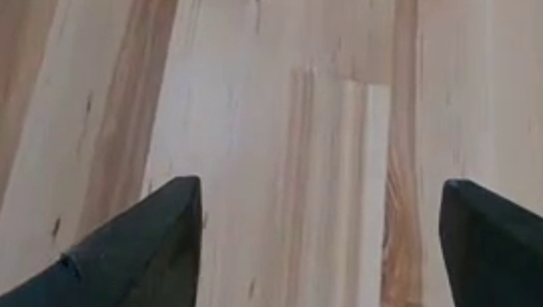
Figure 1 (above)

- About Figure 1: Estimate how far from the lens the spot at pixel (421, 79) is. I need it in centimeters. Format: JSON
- {"estimate_cm": 25.8}
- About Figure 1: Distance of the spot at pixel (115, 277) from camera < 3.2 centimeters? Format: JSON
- {"estimate": false}
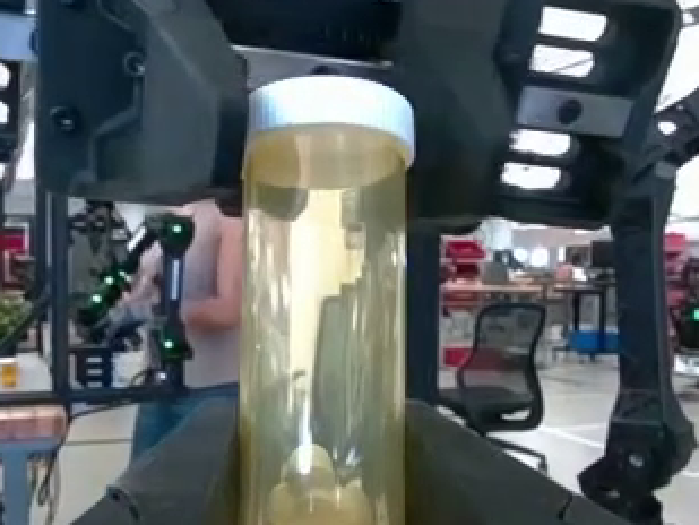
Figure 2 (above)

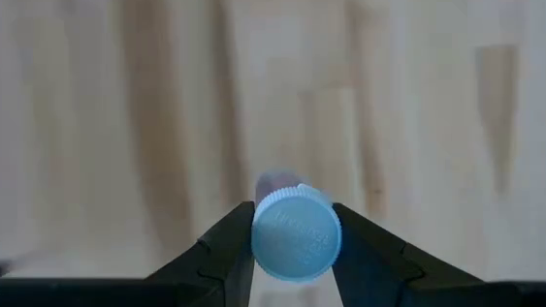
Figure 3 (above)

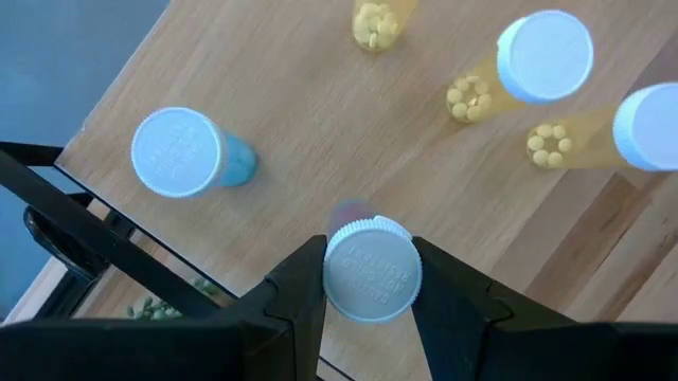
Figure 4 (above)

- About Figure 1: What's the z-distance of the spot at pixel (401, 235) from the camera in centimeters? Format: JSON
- {"estimate_cm": 23.9}
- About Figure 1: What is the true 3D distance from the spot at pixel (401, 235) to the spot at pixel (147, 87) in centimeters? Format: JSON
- {"estimate_cm": 10.7}
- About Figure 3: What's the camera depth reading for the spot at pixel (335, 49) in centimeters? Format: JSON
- {"estimate_cm": 24.2}
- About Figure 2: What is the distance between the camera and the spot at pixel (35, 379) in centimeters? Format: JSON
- {"estimate_cm": 162.5}
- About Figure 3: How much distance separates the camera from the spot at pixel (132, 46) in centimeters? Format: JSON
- {"estimate_cm": 24.4}
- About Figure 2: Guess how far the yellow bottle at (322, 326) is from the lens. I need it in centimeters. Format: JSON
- {"estimate_cm": 10.1}
